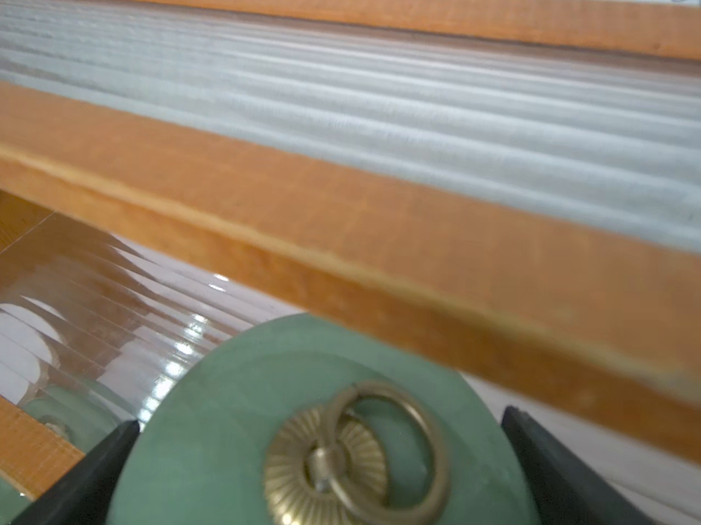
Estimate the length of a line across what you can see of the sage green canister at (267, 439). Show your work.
Physical size ≈ 7.1 cm
Endpoints: (138, 439), (506, 439)
Size in pixels = 506 - 138 = 368 px
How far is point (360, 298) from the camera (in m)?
0.040
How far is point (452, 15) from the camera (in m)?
0.098
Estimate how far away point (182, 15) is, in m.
0.121
